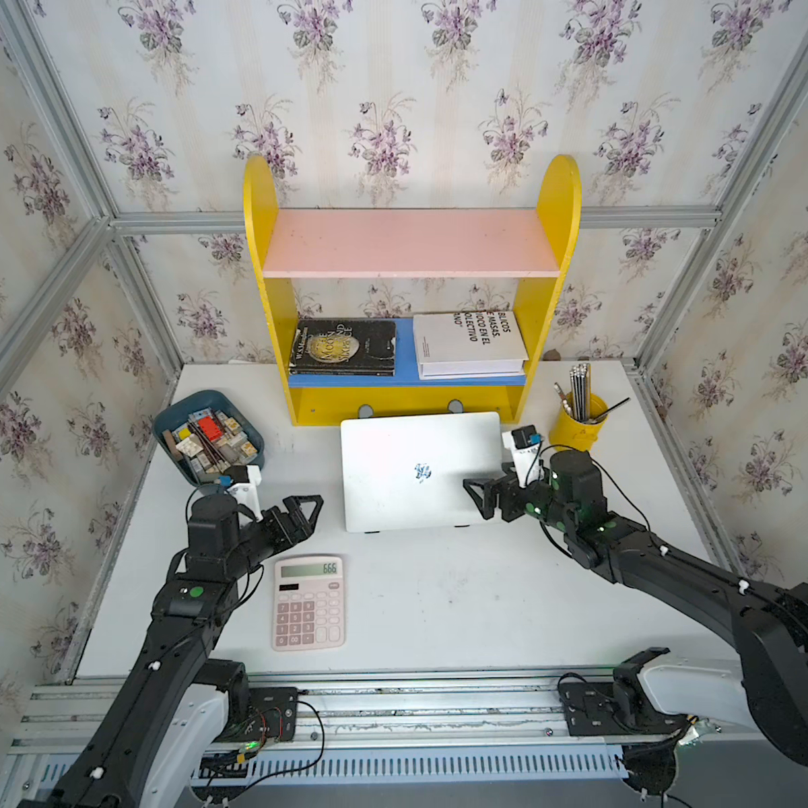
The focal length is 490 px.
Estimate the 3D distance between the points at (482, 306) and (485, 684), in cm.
78.1
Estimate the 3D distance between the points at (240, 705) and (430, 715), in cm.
29.0
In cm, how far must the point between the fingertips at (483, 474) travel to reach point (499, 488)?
9.5
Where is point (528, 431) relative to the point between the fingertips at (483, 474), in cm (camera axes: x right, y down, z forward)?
5.2, -8.0, -10.6
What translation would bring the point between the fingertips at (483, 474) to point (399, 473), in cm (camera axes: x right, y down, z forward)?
-14.6, 0.5, 5.7
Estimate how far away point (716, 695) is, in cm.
52.5
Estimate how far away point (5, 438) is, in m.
0.732
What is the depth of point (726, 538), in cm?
99.3
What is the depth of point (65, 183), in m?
0.856
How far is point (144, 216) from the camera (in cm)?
96.3
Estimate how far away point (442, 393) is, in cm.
116.0
